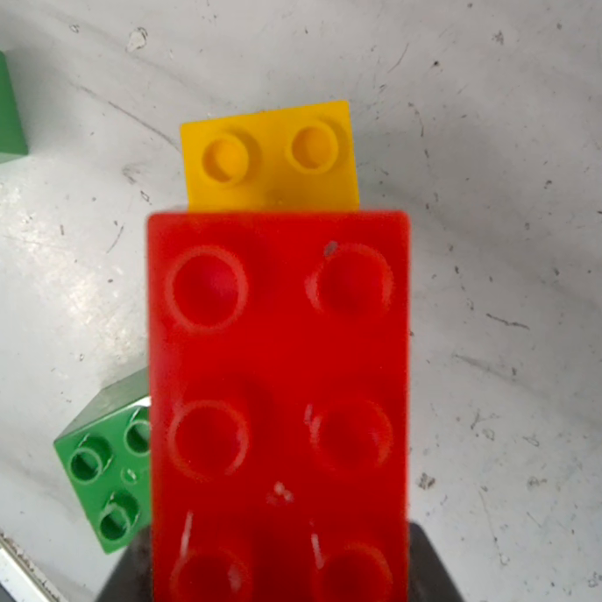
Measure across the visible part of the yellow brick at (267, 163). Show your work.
True size ≈ 3.1 cm
Endpoints: (185, 173), (353, 154)
Apparent size = √((353 − 185)² + (173 − 154)²) = 169 px
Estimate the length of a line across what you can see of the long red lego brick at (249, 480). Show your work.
True size ≈ 3.0 cm
Endpoints: (152, 480), (405, 480)
Apparent size = 405 − 152 = 253 px
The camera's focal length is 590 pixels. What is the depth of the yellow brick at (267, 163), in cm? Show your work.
Depth = focal length × true size / apparent size = 590 × 3.1 / 169 = 10.8 cm
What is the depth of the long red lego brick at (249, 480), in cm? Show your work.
Depth = focal length × true size / apparent size = 590 × 3.0 / 253 = 7.0 cm
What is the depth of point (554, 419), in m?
0.19
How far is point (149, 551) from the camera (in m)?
0.08
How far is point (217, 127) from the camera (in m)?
0.11
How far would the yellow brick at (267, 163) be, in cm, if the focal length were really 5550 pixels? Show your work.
Depth = focal length × true size / apparent size = 5550 × 3.1 / 169 = 101.8 cm
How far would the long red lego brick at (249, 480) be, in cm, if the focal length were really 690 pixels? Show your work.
Depth = focal length × true size / apparent size = 690 × 3.0 / 253 = 8.2 cm
